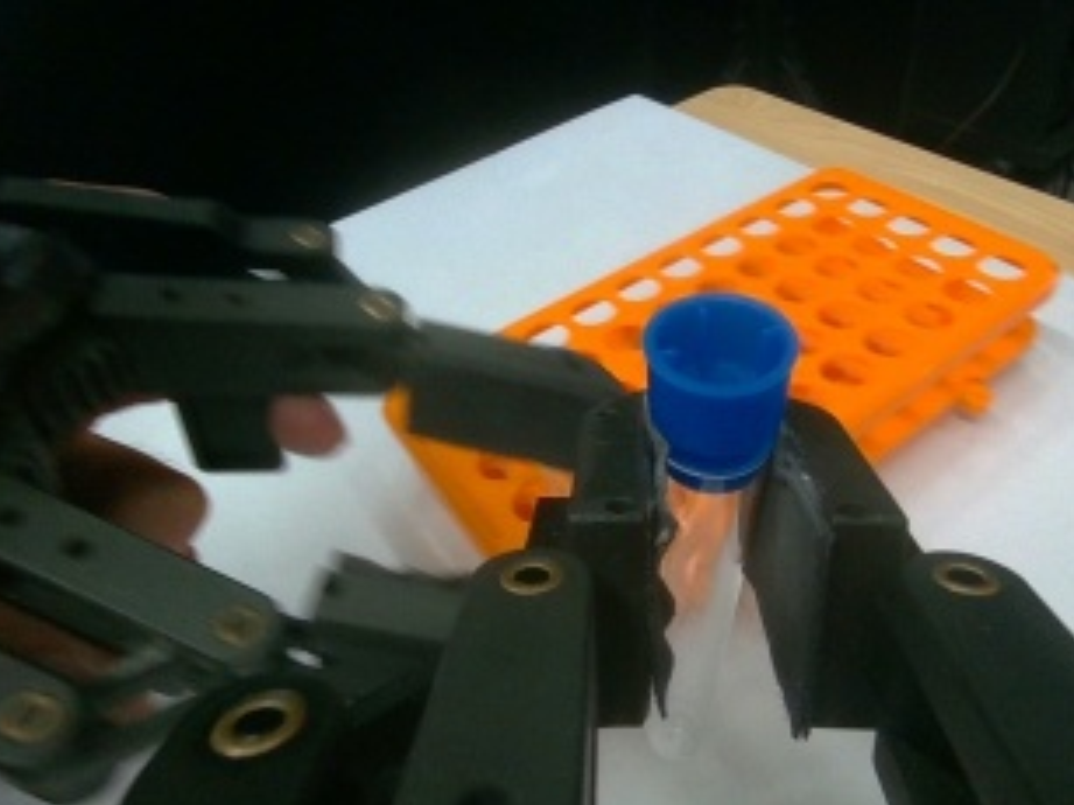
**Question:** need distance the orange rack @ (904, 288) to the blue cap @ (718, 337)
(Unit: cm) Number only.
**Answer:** 24.3

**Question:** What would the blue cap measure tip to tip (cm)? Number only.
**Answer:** 1.9

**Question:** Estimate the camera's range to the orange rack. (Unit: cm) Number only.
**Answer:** 29.4

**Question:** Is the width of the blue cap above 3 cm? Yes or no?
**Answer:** no

